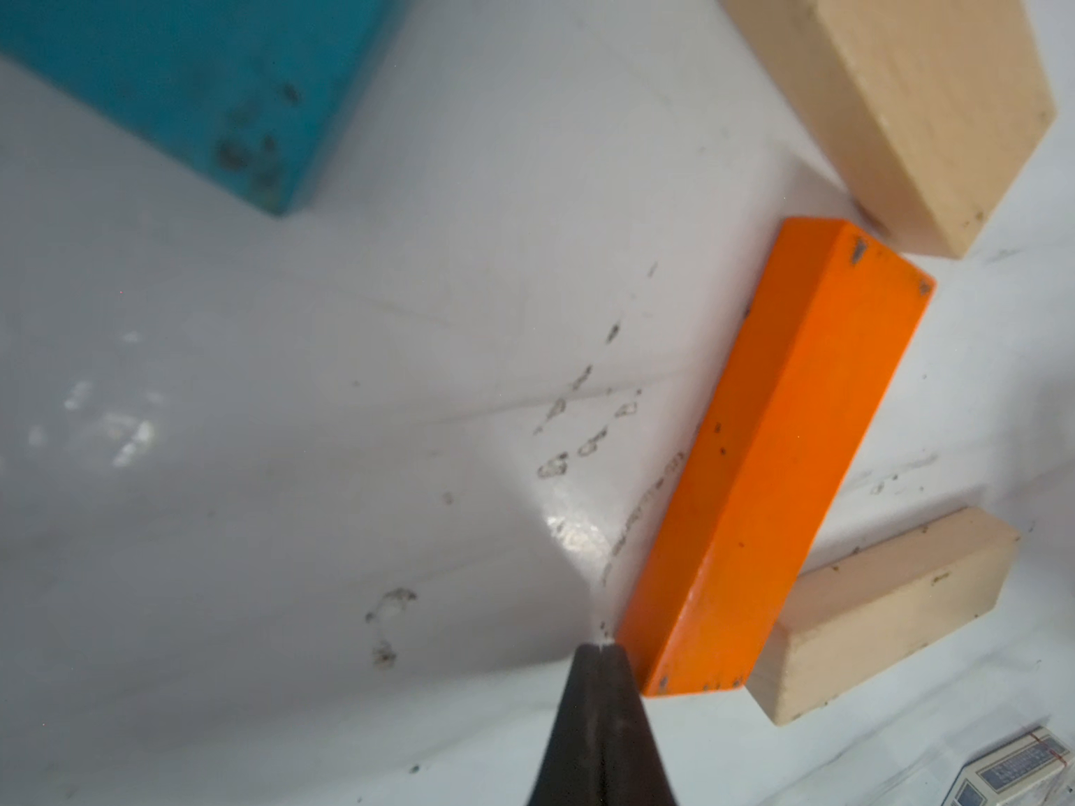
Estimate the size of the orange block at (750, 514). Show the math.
Physical size ~ 8.7 cm
Opposite edges: (676, 693), (867, 235)
Size in pixels = sqrt((867 - 676)**2 + (693 - 235)**2) = 496 px
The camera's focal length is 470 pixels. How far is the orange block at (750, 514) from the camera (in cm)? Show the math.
Distance from the camera = focal length * physical size / size in pixels = 470 * 8.7 / 496 = 8.2 cm
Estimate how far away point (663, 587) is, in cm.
9.3
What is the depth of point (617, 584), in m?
0.099
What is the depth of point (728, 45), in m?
0.069
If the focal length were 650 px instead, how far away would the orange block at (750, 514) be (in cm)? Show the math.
Distance from the camera = focal length * physical size / size in pixels = 650 * 8.7 / 496 = 11.4 cm
